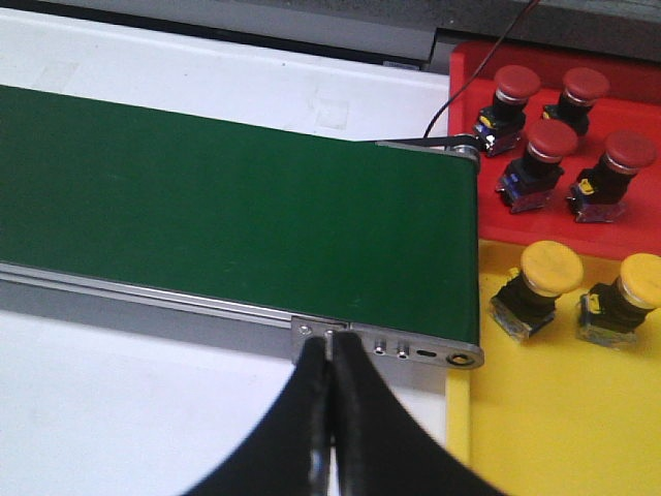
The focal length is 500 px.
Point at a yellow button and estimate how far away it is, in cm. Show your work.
Pixel: (552, 268)
Edges: (525, 276), (579, 258)
Size in the image = √((579 - 525)² + (276 - 258)²) = 57 px
Real size ≈ 3.7 cm
Depth = focal length × real size / size in the image = 500 × 3.7 / 57 = 32.5 cm
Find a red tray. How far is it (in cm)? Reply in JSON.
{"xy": [632, 103], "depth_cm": 52.7}
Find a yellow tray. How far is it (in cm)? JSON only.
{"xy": [559, 413], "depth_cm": 33.5}
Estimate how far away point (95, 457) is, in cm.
31.1
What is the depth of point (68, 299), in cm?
37.2
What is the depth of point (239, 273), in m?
0.311
